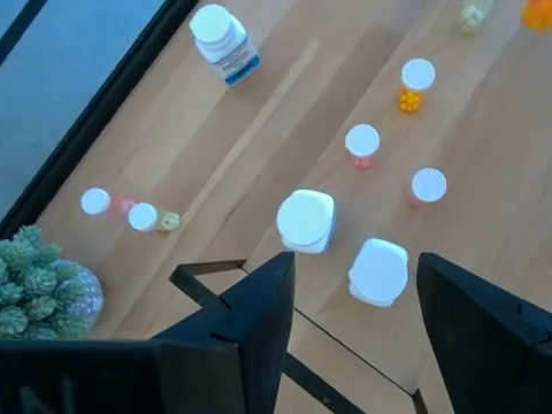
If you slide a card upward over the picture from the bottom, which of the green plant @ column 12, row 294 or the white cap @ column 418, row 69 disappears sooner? The green plant
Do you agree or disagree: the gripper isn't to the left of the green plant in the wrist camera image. Agree
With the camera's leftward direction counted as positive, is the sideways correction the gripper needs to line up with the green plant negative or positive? Positive
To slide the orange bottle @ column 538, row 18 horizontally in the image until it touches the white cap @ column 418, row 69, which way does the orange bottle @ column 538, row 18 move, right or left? Left
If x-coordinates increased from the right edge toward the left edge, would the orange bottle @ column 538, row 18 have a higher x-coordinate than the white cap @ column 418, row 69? No
